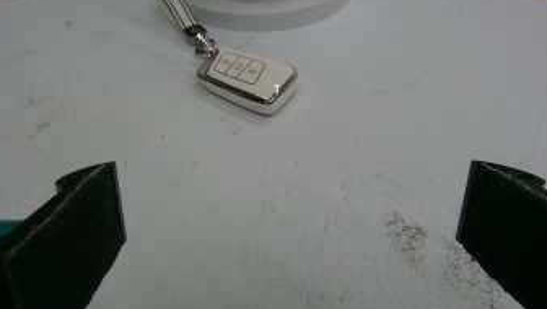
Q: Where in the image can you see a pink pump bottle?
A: There isn't a pink pump bottle in this view.
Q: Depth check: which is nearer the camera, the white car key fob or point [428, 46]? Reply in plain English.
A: The white car key fob.
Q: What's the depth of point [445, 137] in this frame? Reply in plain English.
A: The depth is 205 millimeters.
